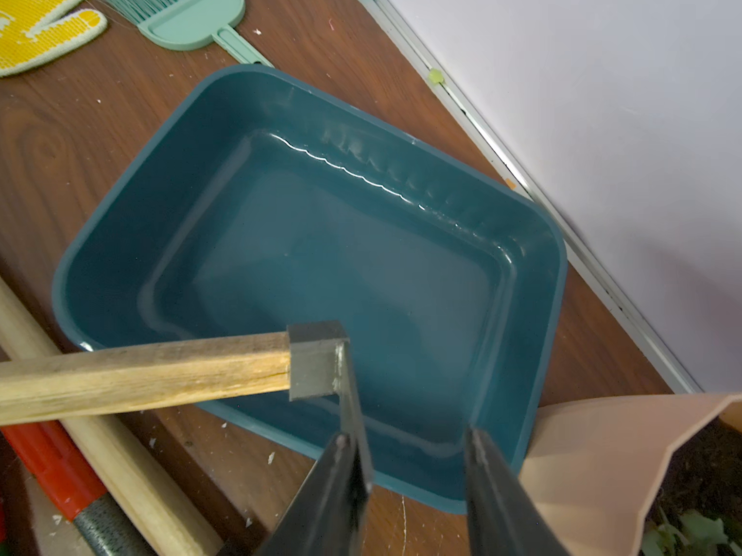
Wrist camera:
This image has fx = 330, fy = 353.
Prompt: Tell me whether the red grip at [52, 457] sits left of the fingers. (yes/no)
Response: yes

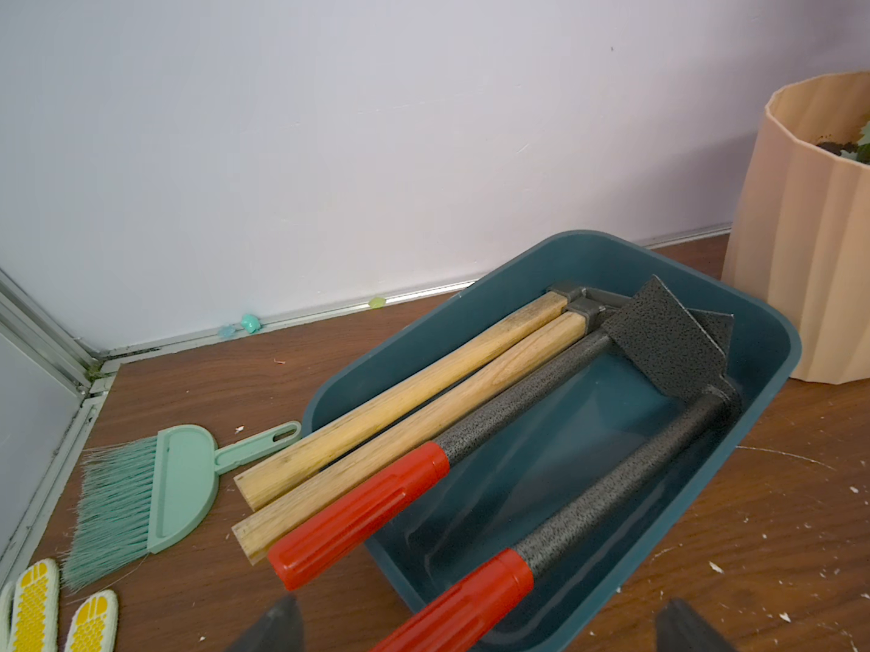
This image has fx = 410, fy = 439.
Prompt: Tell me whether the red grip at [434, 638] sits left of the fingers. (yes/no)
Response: yes

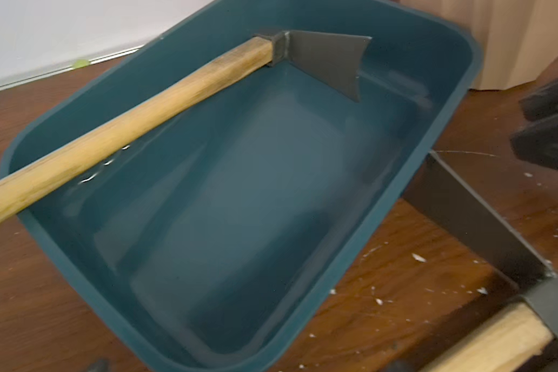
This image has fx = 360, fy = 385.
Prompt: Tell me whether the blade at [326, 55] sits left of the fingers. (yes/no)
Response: no

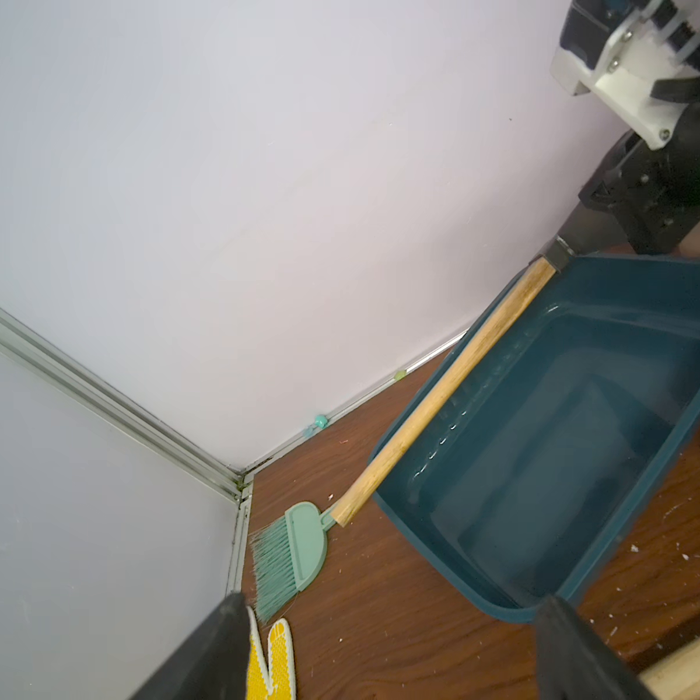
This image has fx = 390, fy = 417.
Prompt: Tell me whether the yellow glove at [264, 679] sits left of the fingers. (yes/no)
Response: yes

